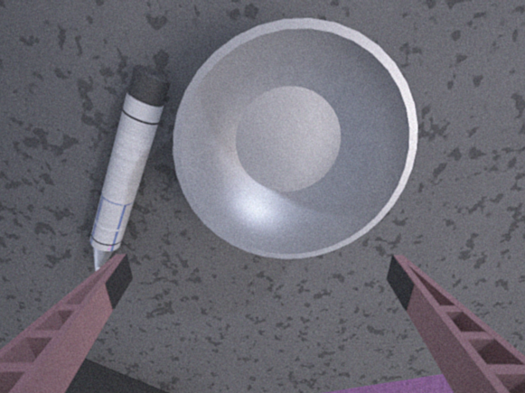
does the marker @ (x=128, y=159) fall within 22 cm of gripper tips Yep
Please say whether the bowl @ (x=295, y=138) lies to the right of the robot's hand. Yep
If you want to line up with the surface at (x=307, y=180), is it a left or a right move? Right
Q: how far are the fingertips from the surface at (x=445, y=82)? ~12.9 cm
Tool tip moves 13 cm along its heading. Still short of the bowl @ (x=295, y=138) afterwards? Nope
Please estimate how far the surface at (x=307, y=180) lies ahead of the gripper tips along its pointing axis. ~6.7 cm
